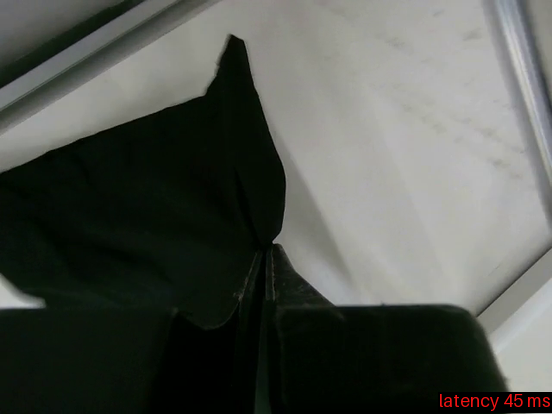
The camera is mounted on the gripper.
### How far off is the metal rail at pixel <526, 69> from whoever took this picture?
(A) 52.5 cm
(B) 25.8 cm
(B) 25.8 cm

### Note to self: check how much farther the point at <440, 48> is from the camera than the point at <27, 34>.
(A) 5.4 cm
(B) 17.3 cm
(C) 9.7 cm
(A) 5.4 cm

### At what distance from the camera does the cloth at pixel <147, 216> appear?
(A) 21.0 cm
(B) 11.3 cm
(A) 21.0 cm

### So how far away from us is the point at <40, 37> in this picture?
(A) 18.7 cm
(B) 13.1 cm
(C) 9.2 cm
(A) 18.7 cm

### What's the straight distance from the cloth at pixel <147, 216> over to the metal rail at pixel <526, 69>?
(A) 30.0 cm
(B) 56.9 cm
(A) 30.0 cm

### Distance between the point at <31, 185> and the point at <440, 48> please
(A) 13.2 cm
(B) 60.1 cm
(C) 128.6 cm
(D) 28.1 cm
(D) 28.1 cm

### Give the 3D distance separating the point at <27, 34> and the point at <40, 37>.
0.6 cm

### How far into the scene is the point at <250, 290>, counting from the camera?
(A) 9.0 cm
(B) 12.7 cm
(A) 9.0 cm

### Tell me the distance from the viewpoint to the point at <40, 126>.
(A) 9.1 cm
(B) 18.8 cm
(B) 18.8 cm

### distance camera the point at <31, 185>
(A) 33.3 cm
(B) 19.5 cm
(B) 19.5 cm

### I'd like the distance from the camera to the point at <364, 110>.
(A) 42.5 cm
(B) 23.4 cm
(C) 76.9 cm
(B) 23.4 cm

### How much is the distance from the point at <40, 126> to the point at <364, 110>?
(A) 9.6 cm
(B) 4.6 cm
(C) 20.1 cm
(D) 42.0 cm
(C) 20.1 cm

